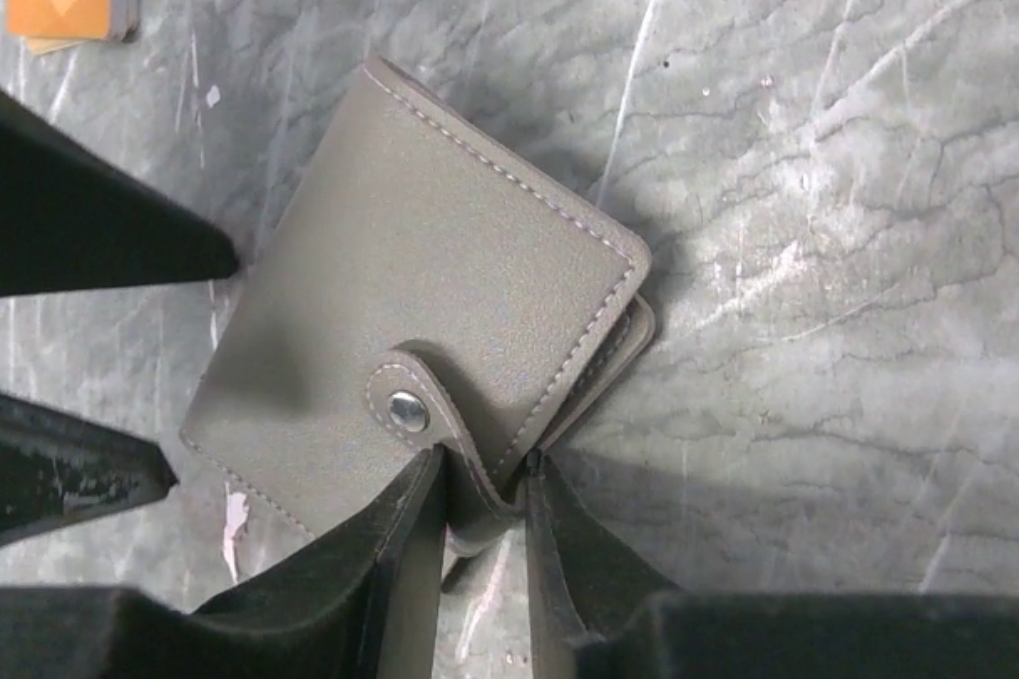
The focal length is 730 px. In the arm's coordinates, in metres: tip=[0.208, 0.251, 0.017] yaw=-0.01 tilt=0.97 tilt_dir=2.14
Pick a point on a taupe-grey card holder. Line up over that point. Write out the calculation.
Taupe-grey card holder: pixel (440, 296)
Going straight down, the gripper lands at: (487, 467)
Gap right in the picture ≈ -0.004 m
Gap up in the picture ≈ 0.035 m
Picture right, in the arm's axes = (cos(yaw), sin(yaw)) = (cos(-0.01), sin(-0.01)) = (1.000, -0.010)
Picture up, in the arm's axes = (-sin(yaw), cos(yaw)) = (0.010, 1.000)
Move = gap right × picture right + gap up × picture up = -0.004 × (1.000, -0.010) + 0.035 × (0.010, 1.000) = (-0.004, 0.035) m
New position = tip + move = (0.208, 0.251) + (-0.004, 0.035) = (0.204, 0.286) m
Length of the move = √((-0.004)² + 0.035²) = 0.035 m
Lined up before moving (within 0.02 m)? 0.035 ≥ 0.02, so no
